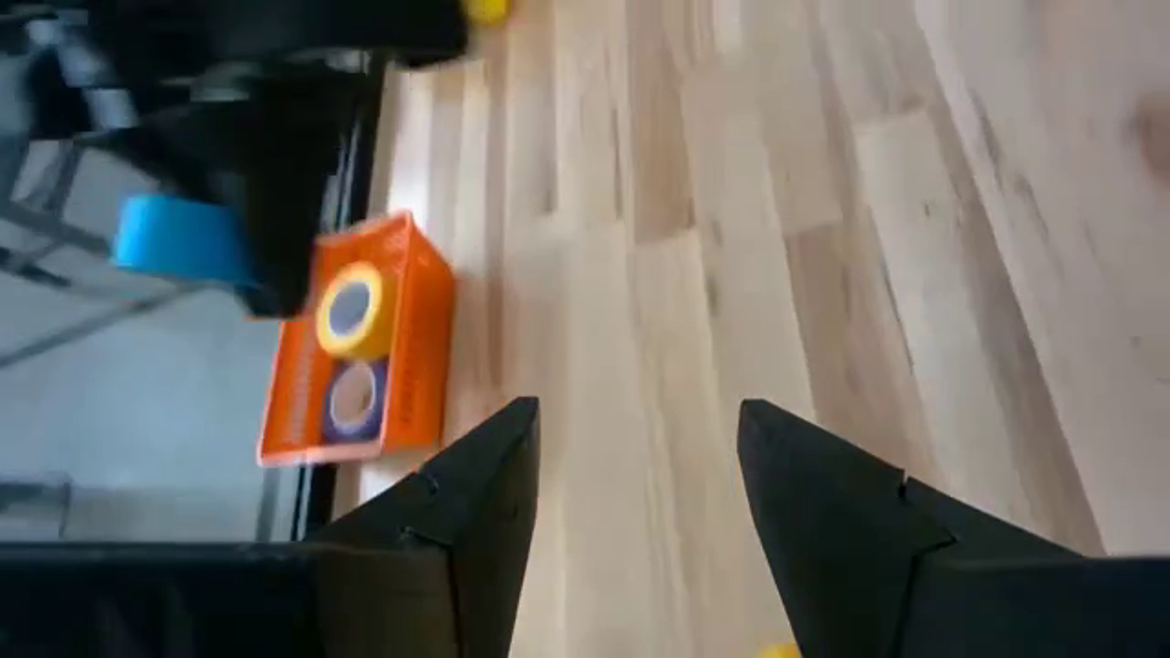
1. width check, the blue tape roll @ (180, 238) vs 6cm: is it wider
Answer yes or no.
No.
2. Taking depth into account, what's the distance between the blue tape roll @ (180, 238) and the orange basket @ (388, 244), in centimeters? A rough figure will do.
Straight-line distance, the blue tape roll @ (180, 238) to the orange basket @ (388, 244): 20cm.
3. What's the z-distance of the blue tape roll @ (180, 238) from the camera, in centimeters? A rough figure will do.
The distance from the camera to the blue tape roll @ (180, 238) comes out to 19cm.
